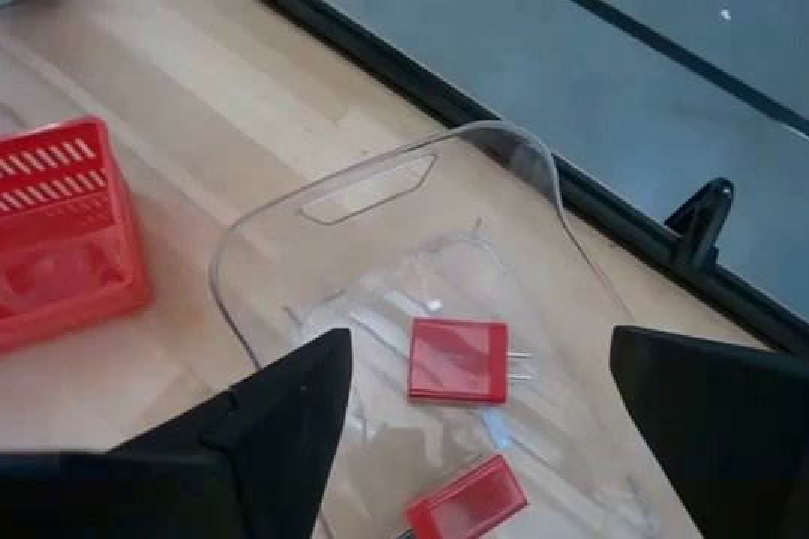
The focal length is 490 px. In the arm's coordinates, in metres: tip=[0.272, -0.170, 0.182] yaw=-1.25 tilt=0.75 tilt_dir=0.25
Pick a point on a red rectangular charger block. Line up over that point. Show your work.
Red rectangular charger block: pixel (459, 349)
Where the gripper would land: (437, 421)
Offset right in the picture ~ 0.010 m
Offset up in the picture ~ 0.038 m
Picture right, in the arm's axes = (cos(yaw), sin(yaw)) = (cos(-1.25), sin(-1.25)) = (0.315, -0.949)
Picture up, in the arm's axes = (-sin(yaw), cos(yaw)) = (0.949, 0.315)
Move = offset right * picture right + offset up * picture up = 0.010 * (0.315, -0.949) + 0.038 * (0.949, 0.315) = (0.039, 0.002) m
Target = tip + move = (0.272, -0.170) + (0.039, 0.002) = (0.311, -0.168) m
Length of the move = sqrt(0.039**2 + 0.002**2) = 0.039 m
Lined up already (within 0.02 m)? 0.039 >= 0.02, so no
